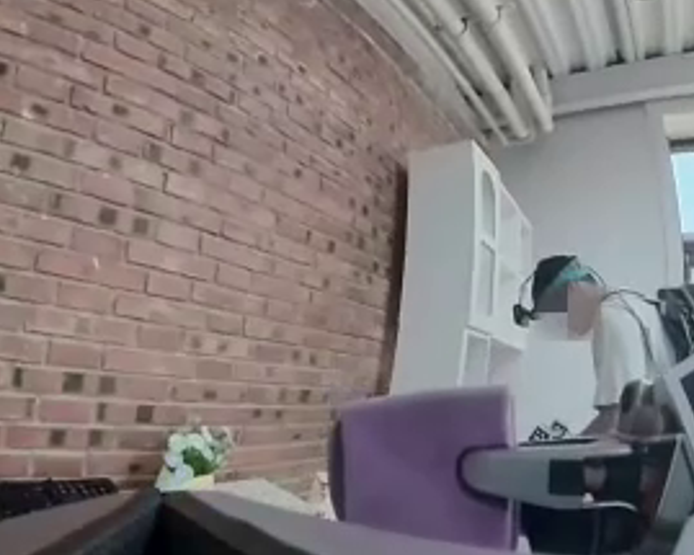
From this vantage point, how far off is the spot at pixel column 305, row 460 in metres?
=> It's 1.21 m away.
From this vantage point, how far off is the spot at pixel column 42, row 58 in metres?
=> It's 0.56 m away.
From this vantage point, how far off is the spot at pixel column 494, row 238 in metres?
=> It's 1.67 m away.
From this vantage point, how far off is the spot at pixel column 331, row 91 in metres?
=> It's 1.36 m away.
